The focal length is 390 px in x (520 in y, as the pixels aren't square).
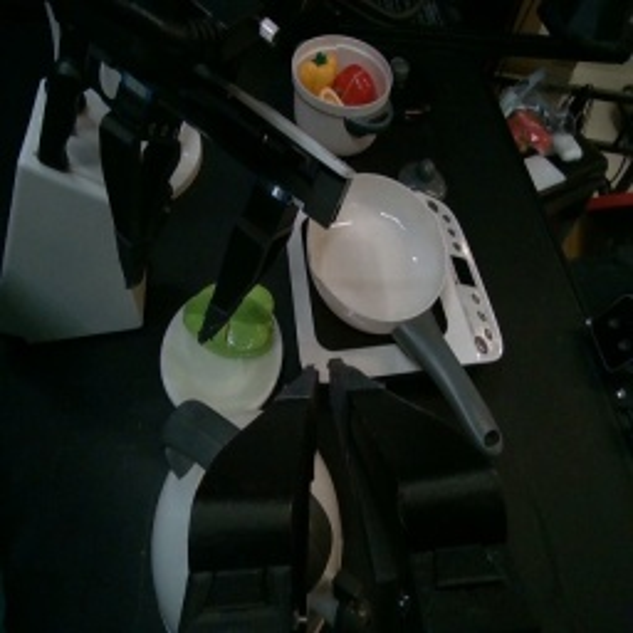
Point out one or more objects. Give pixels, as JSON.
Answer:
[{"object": "bowl", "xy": [337, 80]}]

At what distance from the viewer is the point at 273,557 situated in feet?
0.228

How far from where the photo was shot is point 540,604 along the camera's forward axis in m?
0.273

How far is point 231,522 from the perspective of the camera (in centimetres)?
7.0

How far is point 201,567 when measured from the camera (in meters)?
0.069

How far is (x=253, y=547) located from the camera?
2.73 inches

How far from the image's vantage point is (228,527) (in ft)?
0.228

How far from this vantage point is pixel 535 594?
0.275m
